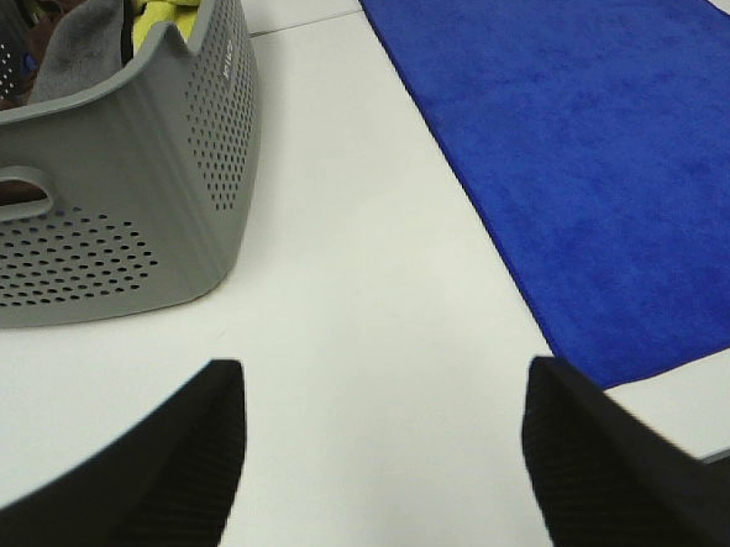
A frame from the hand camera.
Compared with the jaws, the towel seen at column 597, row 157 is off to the right.
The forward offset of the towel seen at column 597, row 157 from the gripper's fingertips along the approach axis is 40.1cm.
